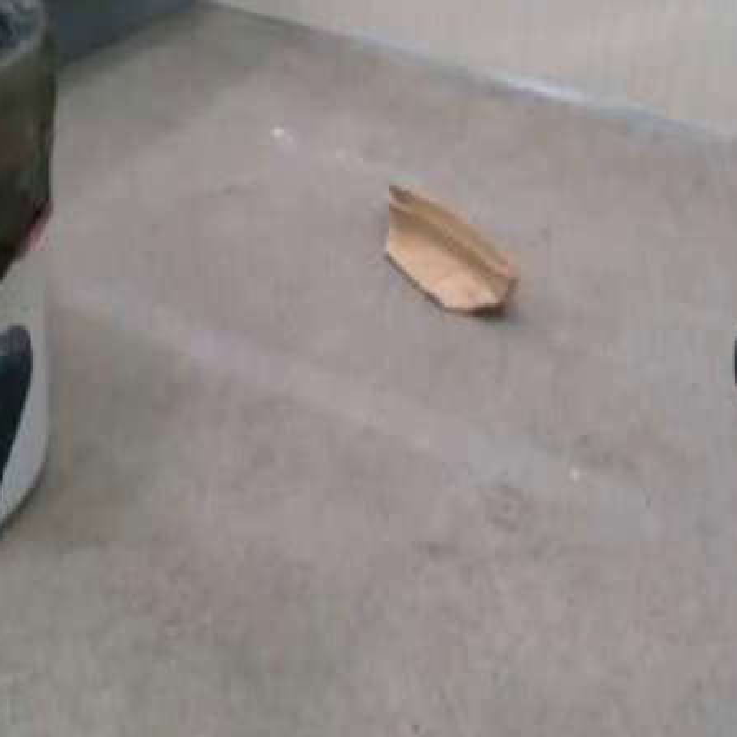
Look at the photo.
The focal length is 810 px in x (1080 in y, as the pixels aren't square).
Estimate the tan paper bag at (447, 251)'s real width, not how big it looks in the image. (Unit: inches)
3.4in
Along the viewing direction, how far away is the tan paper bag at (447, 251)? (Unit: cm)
90.0cm
